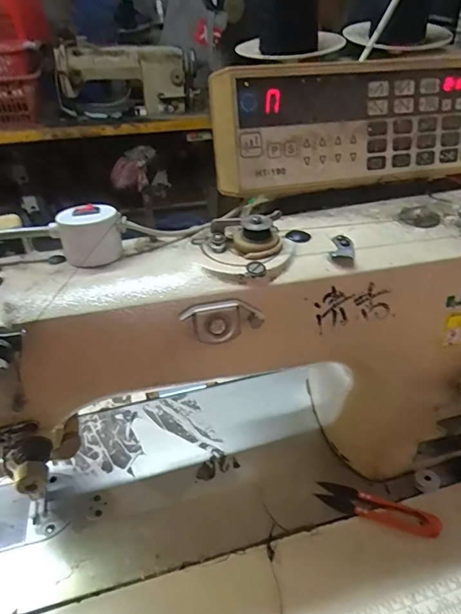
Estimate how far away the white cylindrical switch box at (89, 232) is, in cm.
26.9
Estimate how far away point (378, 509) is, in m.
0.386
